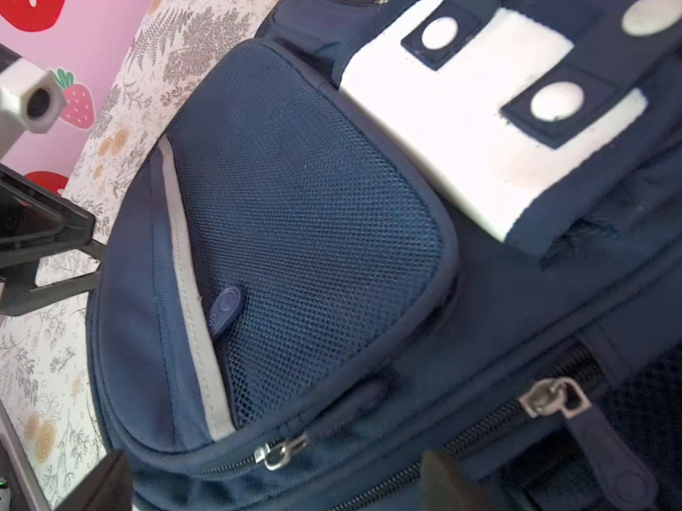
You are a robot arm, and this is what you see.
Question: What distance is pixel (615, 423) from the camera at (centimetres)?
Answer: 13.0 centimetres.

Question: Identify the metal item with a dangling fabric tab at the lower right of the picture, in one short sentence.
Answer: It is a silver zipper pull with a navy tab.

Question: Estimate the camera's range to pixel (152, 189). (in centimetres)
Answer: 22.1 centimetres.

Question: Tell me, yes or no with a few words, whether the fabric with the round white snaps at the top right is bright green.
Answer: No, it's white and navy.

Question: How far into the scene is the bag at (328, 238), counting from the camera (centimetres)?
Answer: 15.5 centimetres.

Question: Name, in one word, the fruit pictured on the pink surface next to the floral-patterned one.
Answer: Strawberry

